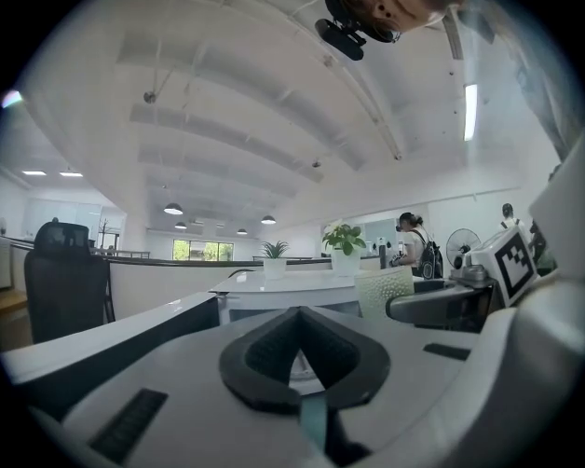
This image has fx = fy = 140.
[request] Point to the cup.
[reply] (386, 291)
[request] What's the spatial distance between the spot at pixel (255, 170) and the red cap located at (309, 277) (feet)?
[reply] No red cap in view, so I can't say.
